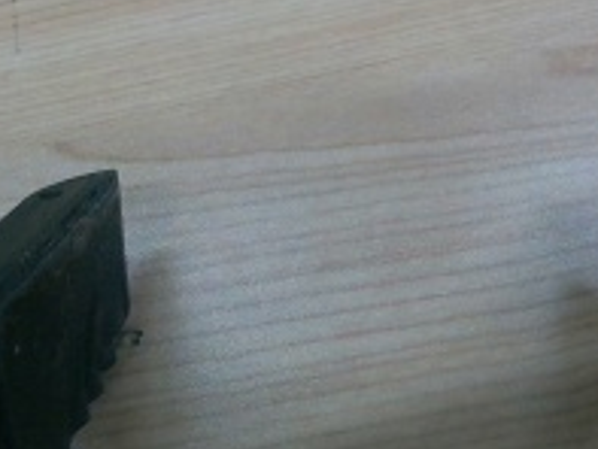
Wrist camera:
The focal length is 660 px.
**I need the actual distance from the spot at (171, 37) to the spot at (593, 113), not the on-screen one.**
distance from the spot at (171, 37) to the spot at (593, 113) is roughly 8.2cm

**what is distance between the spot at (402, 271) and the spot at (113, 7)**
From the spot at (402, 271) to the spot at (113, 7) it is 7.8cm.

**Please estimate how far the spot at (135, 283) lies from the spot at (256, 144).**
Going straight from the spot at (135, 283) to the spot at (256, 144) covers 3.2cm.

